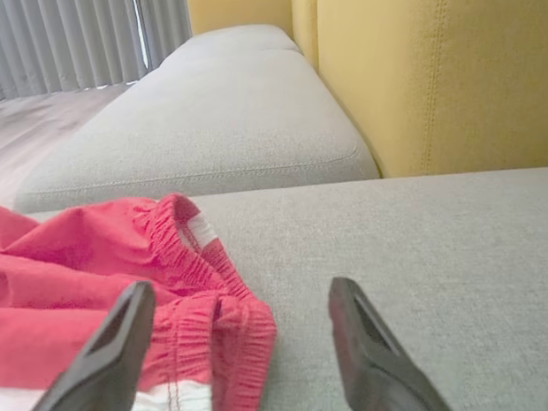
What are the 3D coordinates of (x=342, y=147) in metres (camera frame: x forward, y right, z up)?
(0.649, 0.096, 0.081)

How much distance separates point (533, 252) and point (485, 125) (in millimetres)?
282

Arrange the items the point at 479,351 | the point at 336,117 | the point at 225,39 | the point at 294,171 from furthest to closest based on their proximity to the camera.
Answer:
the point at 225,39 → the point at 336,117 → the point at 294,171 → the point at 479,351

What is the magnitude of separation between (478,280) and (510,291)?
0.017 metres

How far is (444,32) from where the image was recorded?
0.504 meters

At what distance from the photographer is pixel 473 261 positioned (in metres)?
0.280

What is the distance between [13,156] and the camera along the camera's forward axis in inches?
80.92

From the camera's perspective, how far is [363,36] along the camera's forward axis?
773 millimetres

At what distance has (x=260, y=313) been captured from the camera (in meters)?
0.198

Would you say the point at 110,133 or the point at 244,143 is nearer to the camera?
the point at 244,143

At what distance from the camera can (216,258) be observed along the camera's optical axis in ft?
0.857

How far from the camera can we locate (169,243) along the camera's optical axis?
0.241 metres

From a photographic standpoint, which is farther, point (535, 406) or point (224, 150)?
point (224, 150)

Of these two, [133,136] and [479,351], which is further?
[133,136]

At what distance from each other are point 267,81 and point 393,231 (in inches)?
28.64

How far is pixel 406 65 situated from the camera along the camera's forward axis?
563 mm

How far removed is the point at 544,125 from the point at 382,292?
0.387m

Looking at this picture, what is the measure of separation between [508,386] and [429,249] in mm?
114

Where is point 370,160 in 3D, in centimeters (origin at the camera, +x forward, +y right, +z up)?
(65.8, 13.8, 6.3)

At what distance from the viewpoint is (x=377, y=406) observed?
0.253ft

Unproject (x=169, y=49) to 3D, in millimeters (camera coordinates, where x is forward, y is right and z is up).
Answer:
(3587, -842, 1234)

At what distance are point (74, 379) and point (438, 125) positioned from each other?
54.1cm

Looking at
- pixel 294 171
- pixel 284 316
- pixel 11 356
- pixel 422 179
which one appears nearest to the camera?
pixel 11 356
